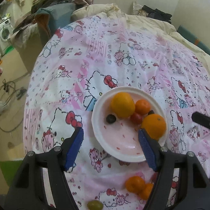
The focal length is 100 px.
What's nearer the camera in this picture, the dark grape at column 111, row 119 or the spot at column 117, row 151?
the spot at column 117, row 151

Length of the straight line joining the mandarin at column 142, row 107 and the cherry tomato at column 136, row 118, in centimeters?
3.5 centimeters

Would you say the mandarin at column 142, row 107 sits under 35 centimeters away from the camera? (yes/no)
yes

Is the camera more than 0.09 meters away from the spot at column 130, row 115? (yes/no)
yes

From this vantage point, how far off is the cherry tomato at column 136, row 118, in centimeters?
23.1 centimeters

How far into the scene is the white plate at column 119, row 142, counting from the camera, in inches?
8.6 inches

